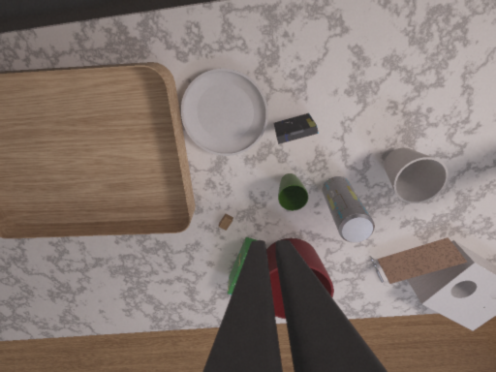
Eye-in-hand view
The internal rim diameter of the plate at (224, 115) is 0.135 m.
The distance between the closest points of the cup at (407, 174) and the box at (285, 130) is 0.144 m.
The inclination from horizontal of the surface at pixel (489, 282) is 0 deg.
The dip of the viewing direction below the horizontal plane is 62 deg.
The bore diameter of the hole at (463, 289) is 0.048 m.
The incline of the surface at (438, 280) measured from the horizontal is 90 deg.
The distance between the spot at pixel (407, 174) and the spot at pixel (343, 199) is 0.154 m.
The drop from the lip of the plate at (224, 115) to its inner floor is 0.013 m.
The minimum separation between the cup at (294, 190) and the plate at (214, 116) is 0.079 m.
